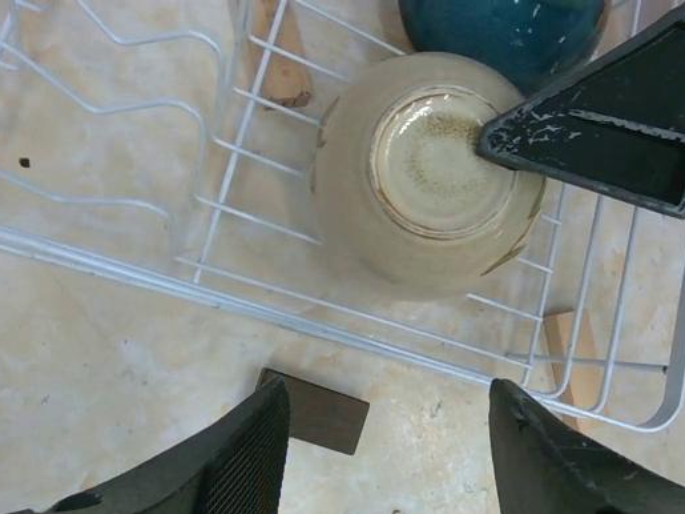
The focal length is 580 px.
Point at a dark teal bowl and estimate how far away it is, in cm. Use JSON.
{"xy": [531, 39], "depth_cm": 28.1}
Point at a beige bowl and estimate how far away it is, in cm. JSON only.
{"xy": [424, 209], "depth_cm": 22.3}
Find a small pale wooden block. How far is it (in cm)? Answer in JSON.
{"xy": [581, 393], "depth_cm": 35.8}
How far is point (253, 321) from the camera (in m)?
0.307
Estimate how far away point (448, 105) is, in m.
0.219
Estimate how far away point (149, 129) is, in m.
0.296
